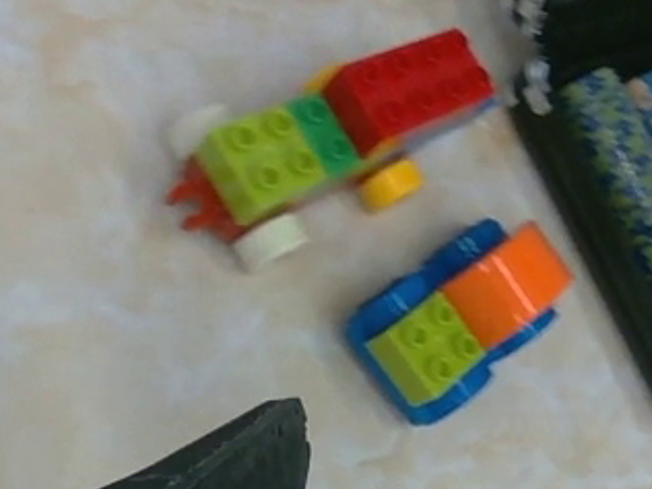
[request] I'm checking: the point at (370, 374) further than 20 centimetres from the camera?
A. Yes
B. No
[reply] A
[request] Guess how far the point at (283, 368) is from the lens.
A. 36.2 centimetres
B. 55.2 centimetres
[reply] A
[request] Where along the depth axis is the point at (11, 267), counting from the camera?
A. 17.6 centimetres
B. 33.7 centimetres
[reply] B
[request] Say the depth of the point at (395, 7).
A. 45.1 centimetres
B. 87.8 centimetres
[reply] A
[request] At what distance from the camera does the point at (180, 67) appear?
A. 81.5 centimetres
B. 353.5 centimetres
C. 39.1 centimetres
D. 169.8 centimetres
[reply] C
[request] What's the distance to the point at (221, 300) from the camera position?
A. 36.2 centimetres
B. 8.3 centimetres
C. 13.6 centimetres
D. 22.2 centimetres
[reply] A
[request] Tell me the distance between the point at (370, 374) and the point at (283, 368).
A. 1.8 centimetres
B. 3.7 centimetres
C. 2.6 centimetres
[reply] B
